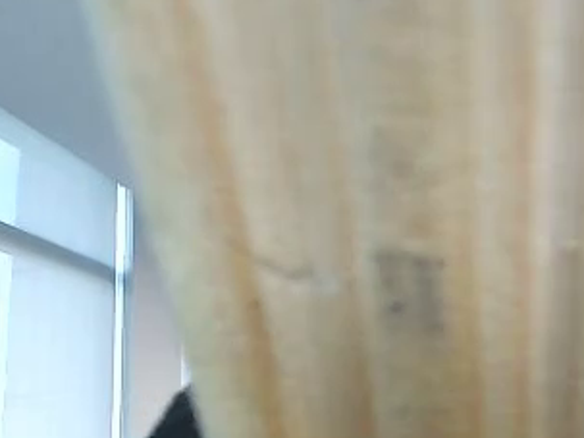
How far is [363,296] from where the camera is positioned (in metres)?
0.05

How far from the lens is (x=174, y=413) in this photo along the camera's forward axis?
75 millimetres

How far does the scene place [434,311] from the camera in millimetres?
52

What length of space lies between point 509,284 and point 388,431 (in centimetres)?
1.9

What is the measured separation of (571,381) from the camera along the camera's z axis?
4.9cm

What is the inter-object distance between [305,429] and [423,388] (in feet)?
0.04

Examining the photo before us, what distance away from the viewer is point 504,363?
5.1 centimetres

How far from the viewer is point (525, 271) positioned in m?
0.05

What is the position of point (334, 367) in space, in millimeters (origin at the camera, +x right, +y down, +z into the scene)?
(4, 14, 55)

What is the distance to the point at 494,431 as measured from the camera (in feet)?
0.17

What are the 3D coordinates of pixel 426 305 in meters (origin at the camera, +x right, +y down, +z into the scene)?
(0.012, 0.008, 0.052)

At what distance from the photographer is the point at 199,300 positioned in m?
0.06

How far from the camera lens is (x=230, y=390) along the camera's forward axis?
0.06 metres

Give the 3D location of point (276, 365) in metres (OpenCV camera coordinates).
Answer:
(-0.002, 0.014, 0.056)
